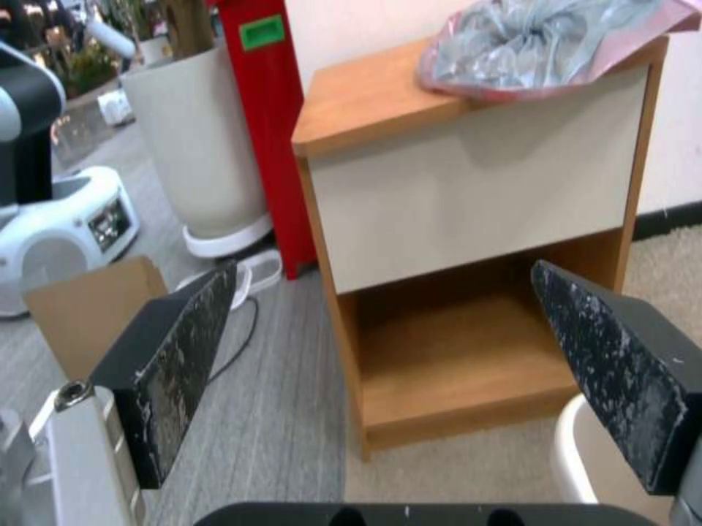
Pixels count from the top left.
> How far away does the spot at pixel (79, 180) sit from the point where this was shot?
54.9 inches
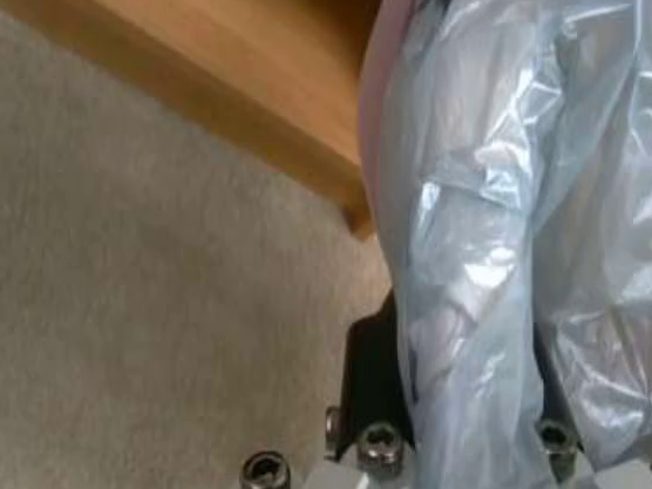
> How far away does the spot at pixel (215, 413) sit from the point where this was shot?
15.6 inches
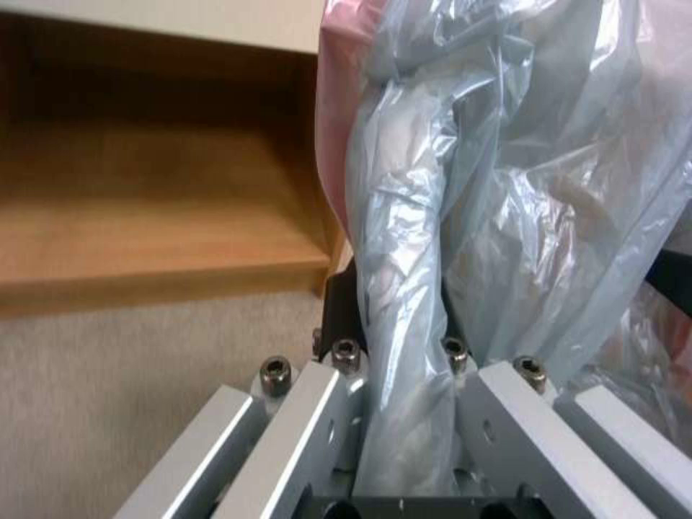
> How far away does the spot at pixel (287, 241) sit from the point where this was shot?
17.9 inches
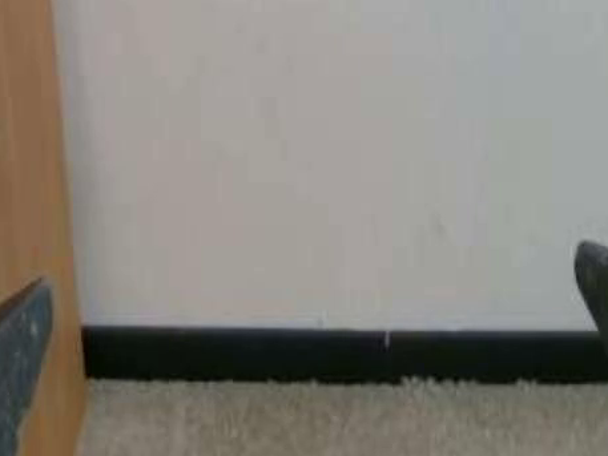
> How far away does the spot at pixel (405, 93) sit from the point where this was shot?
26.4 inches
